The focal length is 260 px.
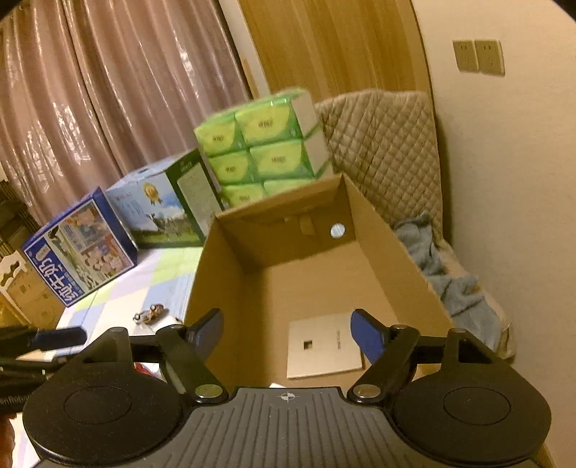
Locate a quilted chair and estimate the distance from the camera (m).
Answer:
(382,144), 0.667 m

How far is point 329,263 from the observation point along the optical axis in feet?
1.425

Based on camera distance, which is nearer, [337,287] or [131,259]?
[337,287]

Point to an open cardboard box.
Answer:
(378,230)

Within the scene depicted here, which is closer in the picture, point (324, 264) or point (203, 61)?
point (324, 264)

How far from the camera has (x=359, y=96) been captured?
608 mm

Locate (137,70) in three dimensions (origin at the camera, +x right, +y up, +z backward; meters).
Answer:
(-0.838, 1.001, -1.086)

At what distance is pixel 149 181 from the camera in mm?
516

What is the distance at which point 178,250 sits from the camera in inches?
24.82

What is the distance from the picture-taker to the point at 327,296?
381 mm

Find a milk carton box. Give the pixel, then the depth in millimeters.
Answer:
(158, 212), 573 millimeters

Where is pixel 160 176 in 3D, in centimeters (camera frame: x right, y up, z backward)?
(-26.1, 14.9, -49.8)

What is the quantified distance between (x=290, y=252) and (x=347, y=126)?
40.1cm

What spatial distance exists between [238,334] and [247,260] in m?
0.144

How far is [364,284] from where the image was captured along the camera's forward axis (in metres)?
0.378

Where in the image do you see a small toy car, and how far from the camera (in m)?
[149, 313], 0.434 m

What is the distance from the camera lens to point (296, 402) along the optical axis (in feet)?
0.178

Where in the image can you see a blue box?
(79, 248)

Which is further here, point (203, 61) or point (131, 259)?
point (203, 61)

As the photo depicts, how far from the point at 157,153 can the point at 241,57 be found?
2.420ft

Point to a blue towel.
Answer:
(443, 274)

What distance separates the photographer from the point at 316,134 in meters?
0.503

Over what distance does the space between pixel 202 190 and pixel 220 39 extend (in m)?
1.091
